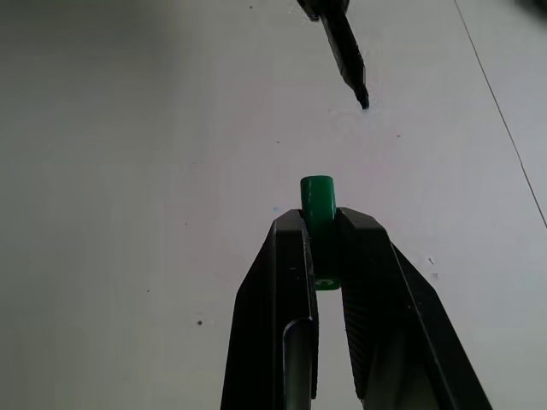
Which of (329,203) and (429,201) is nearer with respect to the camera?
(329,203)

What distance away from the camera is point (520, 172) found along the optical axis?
0.248 m

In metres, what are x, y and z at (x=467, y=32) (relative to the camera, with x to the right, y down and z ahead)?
(0.185, -0.162, 0.312)

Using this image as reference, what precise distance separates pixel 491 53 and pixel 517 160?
0.111 metres

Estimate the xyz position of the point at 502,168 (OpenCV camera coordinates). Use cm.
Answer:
(17.2, -2.6, 24.5)

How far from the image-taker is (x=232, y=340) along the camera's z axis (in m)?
0.061

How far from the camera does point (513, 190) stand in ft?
0.778

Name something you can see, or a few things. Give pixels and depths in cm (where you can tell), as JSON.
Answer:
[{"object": "marker", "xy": [346, 56]}, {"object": "cap", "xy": [317, 201], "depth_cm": 9.5}]

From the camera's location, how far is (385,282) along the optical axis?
2.59 inches

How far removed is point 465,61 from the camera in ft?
0.954

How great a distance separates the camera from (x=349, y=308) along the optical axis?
0.261 ft

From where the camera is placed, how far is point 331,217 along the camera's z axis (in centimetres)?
9.3

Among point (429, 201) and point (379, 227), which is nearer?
point (379, 227)

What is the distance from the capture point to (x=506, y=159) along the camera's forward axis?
0.823 ft

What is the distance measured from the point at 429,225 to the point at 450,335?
16.1 cm

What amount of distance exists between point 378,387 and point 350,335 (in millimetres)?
14

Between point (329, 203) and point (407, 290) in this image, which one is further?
point (329, 203)
